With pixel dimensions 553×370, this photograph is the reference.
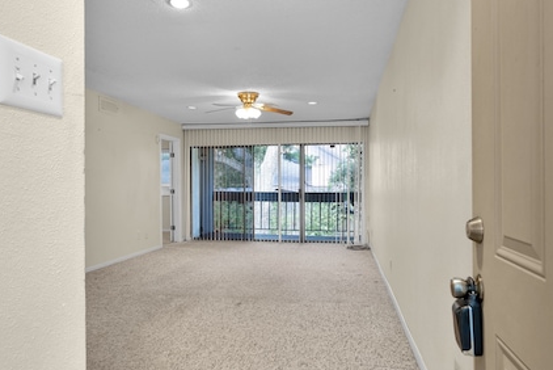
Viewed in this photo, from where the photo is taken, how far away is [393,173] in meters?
3.26

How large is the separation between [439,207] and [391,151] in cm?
187

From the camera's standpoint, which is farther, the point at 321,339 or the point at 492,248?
the point at 321,339

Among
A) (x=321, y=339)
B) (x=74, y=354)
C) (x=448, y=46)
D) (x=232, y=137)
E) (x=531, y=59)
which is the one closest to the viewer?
(x=531, y=59)

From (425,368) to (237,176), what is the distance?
6.01 meters

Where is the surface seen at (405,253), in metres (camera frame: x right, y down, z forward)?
(0.95, 0.51, 2.65)

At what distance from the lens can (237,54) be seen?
139 inches

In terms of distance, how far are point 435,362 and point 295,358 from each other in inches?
33.6

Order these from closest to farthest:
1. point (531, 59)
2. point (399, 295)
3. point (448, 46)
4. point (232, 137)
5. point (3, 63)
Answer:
point (531, 59) → point (3, 63) → point (448, 46) → point (399, 295) → point (232, 137)

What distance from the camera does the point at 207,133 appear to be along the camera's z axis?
745 centimetres

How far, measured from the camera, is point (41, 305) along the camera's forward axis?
2.47 feet

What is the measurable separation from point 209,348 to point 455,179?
73.9 inches

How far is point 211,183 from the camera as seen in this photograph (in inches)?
301

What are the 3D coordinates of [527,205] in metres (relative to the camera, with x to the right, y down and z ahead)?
(0.41, 0.03, 0.59)

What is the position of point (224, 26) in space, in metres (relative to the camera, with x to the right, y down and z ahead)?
(-0.41, -1.25, 2.92)

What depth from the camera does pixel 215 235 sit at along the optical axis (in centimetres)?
768

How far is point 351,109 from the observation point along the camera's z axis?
607cm

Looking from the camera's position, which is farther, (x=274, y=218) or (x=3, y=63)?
(x=274, y=218)

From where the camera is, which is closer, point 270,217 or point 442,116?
point 442,116

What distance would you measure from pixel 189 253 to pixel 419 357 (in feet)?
15.0

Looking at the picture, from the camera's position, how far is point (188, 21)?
2.84 meters

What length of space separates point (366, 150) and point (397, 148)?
4025 mm

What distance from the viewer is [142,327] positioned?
278 centimetres
